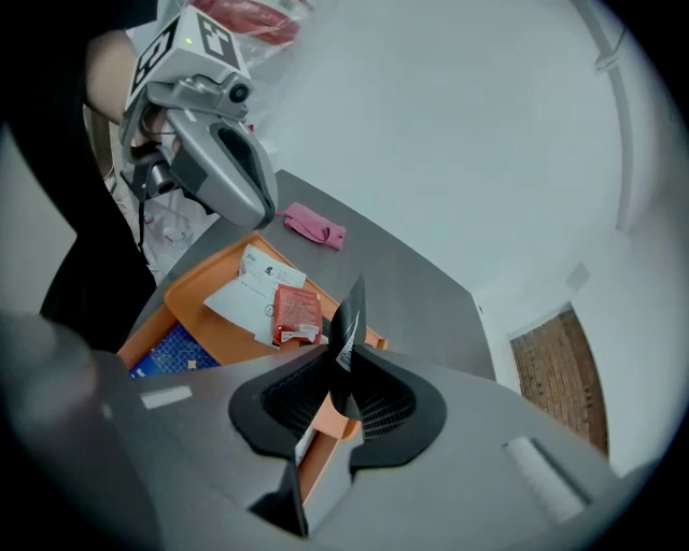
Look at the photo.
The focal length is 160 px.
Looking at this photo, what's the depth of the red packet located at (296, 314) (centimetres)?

Maybe 16.6 cm.

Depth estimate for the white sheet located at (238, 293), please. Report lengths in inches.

Estimated at 5.4 in.

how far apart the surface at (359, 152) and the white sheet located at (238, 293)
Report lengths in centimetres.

Straight line: 49.2 cm.

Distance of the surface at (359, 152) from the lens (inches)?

16.6 in from the camera.

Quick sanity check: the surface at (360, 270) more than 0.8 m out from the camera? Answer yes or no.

No.

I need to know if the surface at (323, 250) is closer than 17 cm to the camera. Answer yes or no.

No.

